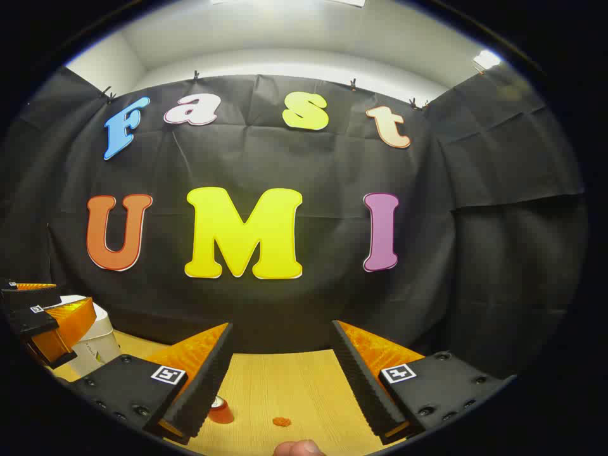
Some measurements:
Prompt: distance from camera to point (157, 261)?
Response: Around 48.7 centimeters

Prompt: quick q: point (424, 109) farther from cam than point (310, 323)?
Response: Yes

Prompt: How far do you reckon point (310, 323) is from point (161, 346)?
Response: Around 55.1 centimeters

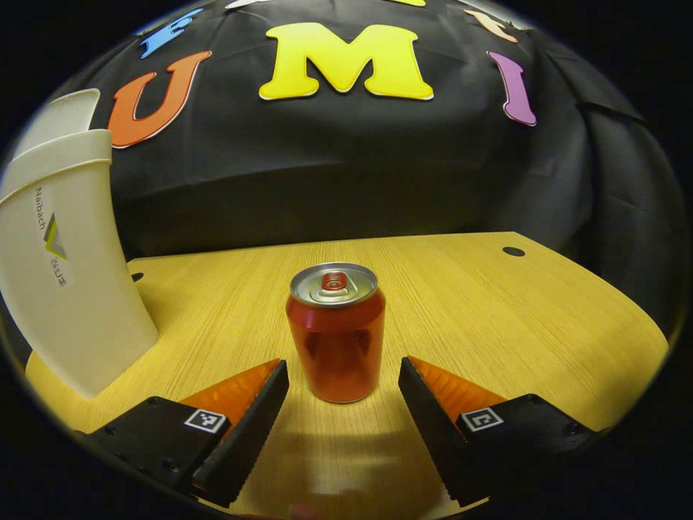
Prompt: distance from camera to point (256, 196)?
Response: Around 43.4 centimeters

Prompt: quick q: point (446, 408) farther from cam than point (381, 301)?
Response: No

Prompt: How far do you reckon point (256, 196) is from point (381, 301)?
Response: Around 39.7 centimeters

